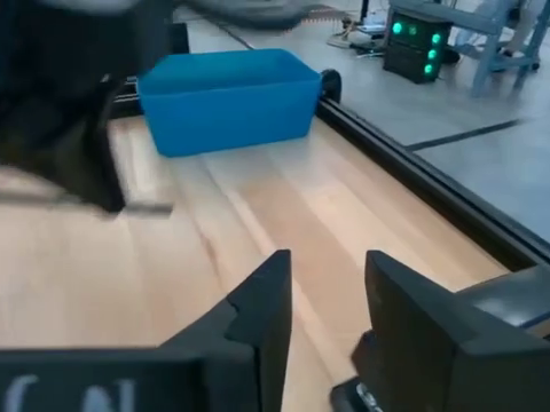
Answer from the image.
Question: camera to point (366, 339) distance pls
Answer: 0.157 m.

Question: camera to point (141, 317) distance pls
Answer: 0.232 m.

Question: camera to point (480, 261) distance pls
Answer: 0.268 m.

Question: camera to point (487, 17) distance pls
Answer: 2.793 m.

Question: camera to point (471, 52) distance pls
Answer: 3.094 m.

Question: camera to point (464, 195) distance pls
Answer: 0.306 m.

